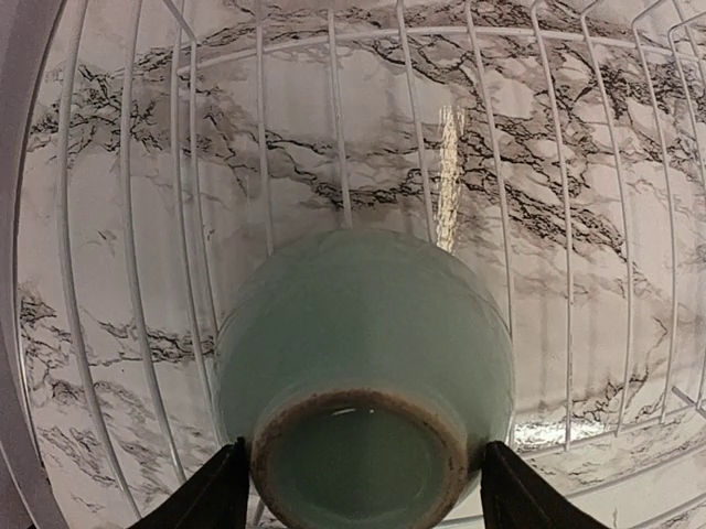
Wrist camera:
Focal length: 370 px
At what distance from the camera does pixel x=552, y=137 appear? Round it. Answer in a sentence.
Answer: From the lens, pixel x=552, y=137 is about 16 cm away.
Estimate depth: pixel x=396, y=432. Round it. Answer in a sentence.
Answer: The camera sees pixel x=396, y=432 at a depth of 8 cm.
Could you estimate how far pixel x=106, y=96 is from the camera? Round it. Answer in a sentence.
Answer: The range from the camera to pixel x=106, y=96 is 16 cm.
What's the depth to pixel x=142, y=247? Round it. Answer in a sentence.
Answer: Pixel x=142, y=247 lies at roughly 17 cm from the camera.
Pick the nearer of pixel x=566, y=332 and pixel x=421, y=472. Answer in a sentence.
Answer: When pixel x=566, y=332 and pixel x=421, y=472 are compared by distance to the camera, the closer is pixel x=421, y=472.
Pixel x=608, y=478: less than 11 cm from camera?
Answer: No.
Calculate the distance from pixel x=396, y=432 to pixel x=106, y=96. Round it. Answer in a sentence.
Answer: The real-world distance between pixel x=396, y=432 and pixel x=106, y=96 is approximately 22 cm.
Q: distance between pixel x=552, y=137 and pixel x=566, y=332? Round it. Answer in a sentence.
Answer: The estimated distance from pixel x=566, y=332 to pixel x=552, y=137 is 10 cm.
